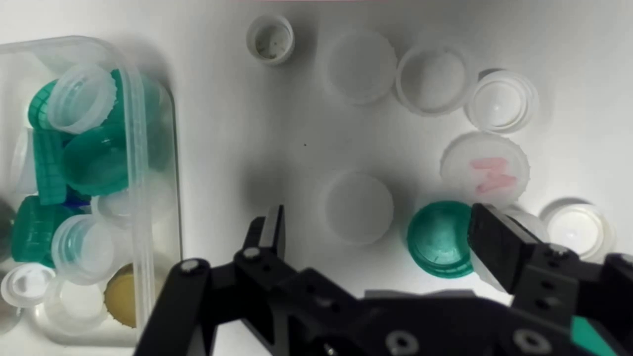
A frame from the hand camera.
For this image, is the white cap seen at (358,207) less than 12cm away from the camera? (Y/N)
N
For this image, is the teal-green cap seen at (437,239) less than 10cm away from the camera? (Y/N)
N
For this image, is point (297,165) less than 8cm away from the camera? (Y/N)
N
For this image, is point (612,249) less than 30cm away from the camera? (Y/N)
Y
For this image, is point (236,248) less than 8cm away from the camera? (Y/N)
N
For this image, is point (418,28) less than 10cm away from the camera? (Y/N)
N
